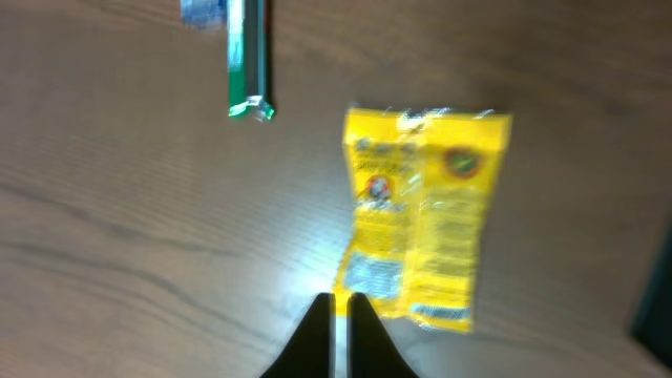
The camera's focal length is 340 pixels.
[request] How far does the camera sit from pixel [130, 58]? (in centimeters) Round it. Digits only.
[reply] 31
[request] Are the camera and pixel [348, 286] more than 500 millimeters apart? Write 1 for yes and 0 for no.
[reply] 0
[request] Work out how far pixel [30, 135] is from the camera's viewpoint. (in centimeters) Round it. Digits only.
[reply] 35
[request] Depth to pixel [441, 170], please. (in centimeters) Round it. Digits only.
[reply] 24
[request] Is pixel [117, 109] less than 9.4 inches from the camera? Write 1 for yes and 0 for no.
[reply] 0
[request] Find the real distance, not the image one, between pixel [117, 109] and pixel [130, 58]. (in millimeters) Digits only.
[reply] 50
